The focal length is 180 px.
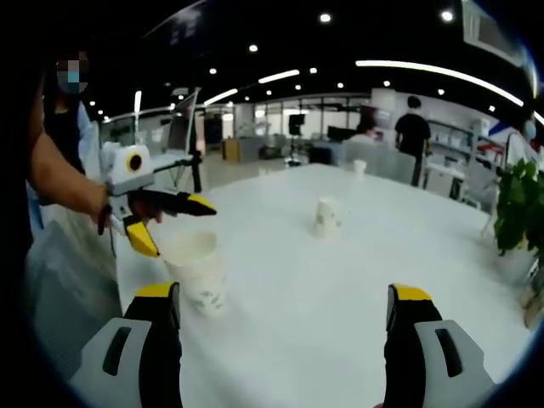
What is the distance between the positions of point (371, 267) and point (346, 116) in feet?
19.672

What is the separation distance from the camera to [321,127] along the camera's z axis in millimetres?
5625

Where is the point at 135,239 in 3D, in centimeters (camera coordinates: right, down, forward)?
(-15.2, 3.5, 13.9)

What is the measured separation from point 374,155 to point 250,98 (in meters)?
5.912

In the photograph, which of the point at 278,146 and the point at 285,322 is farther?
the point at 278,146

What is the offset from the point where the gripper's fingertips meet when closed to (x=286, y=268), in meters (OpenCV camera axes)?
(-0.002, 0.055, 0.180)

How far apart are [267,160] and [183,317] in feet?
19.180

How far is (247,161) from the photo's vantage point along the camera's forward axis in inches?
215.43

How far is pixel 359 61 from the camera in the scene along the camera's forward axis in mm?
2364

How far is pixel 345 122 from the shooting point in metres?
5.182

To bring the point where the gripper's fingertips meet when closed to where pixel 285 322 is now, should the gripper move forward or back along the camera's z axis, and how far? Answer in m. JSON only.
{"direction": "forward", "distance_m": 0.078}

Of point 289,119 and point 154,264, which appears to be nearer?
point 154,264

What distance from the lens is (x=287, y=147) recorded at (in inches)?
233.55

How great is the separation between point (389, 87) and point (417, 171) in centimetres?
349.7

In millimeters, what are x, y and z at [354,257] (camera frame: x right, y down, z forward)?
(145, 102, 331)

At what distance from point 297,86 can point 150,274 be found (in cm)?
644.9

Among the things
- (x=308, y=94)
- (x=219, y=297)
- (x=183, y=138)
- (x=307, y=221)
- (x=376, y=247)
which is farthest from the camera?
(x=308, y=94)

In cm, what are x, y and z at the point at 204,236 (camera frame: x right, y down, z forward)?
(-9.9, 3.9, 21.4)

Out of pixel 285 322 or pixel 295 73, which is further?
pixel 295 73

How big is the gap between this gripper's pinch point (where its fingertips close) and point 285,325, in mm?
126

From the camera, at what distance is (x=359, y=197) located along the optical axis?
0.635 metres

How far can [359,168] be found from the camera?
2.886 feet

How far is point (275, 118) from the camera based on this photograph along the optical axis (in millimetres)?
5753

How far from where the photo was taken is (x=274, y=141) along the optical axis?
590.4 centimetres

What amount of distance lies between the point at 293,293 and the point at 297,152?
5.879m

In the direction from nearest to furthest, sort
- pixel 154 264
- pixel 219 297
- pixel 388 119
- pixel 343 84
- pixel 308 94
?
1. pixel 219 297
2. pixel 154 264
3. pixel 388 119
4. pixel 343 84
5. pixel 308 94

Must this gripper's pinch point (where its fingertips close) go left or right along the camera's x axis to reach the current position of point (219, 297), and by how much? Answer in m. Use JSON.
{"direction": "left", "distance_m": 0.091}
